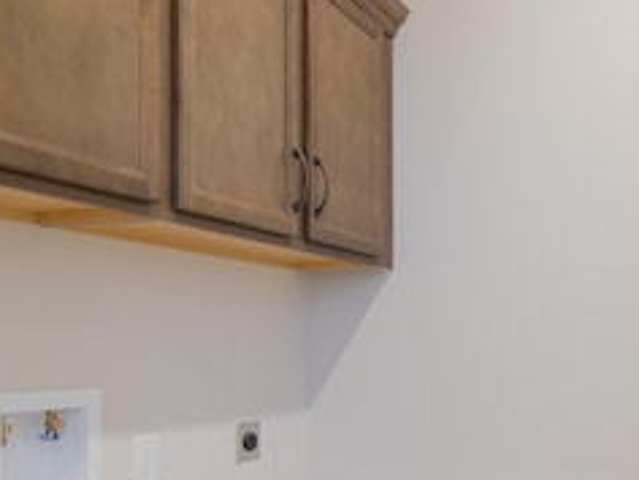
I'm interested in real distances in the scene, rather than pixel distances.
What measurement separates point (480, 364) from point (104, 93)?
1333 millimetres

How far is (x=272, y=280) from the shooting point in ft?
8.23

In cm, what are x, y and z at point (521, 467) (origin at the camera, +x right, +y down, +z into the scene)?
(60, 68, 226)

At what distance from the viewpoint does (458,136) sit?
2.50m

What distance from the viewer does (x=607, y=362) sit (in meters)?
2.17

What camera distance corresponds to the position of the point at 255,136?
1.95 metres

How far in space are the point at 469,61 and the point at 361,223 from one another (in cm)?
62

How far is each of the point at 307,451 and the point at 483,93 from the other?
1.26m

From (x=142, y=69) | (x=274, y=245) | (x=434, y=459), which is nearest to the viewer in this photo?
(x=142, y=69)

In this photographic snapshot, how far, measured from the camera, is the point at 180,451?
2.08m

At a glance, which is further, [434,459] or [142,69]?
[434,459]

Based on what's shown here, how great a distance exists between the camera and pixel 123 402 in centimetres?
193

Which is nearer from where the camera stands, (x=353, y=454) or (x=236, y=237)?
(x=236, y=237)

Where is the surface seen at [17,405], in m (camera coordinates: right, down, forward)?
(-0.57, 0.33, 1.69)

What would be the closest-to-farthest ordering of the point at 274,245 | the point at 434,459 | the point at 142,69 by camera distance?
the point at 142,69, the point at 274,245, the point at 434,459

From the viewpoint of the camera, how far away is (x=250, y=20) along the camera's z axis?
1.97 m

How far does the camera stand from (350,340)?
259cm

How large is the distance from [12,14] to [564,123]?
4.92 ft

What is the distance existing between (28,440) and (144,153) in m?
0.64

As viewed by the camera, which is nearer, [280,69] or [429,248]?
[280,69]

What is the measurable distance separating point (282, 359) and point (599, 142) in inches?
45.8

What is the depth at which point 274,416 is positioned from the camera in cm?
245

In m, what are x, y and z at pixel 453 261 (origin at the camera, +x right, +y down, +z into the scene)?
(0.42, 0.07, 2.45)
